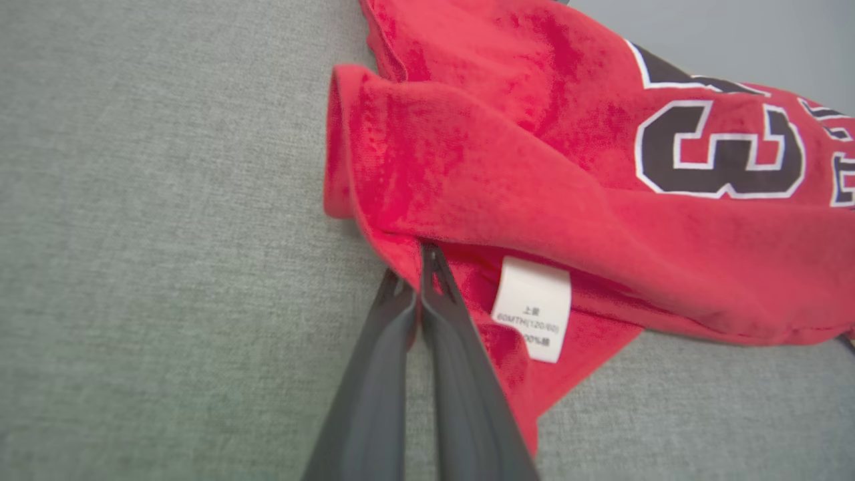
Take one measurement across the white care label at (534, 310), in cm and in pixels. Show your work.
Actual size ≈ 2.5 cm
Edge pixels: (495, 302), (567, 317)
Size in pixels = √((567 - 495)² + (317 - 302)²) = 74 px
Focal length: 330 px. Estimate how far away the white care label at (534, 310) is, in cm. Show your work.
Depth = focal length × actual size / size in pixels = 330 × 2.5 / 74 = 11.1 cm
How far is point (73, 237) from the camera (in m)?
0.098
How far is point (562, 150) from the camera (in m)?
0.149
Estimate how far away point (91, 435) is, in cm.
7.9
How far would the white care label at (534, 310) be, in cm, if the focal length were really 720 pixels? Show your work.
Depth = focal length × actual size / size in pixels = 720 × 2.5 / 74 = 24.3 cm
